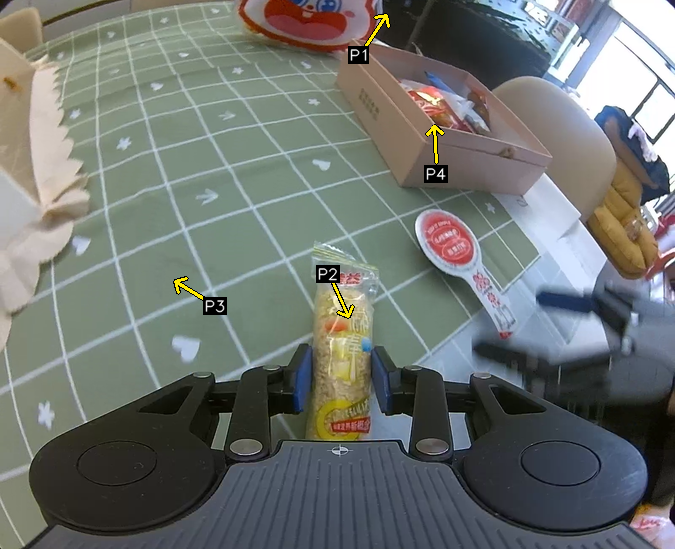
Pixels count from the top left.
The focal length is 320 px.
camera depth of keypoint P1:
161.1cm
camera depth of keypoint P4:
21.5cm
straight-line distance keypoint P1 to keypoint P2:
237.6cm
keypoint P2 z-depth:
15.2cm
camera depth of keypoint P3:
16.8cm
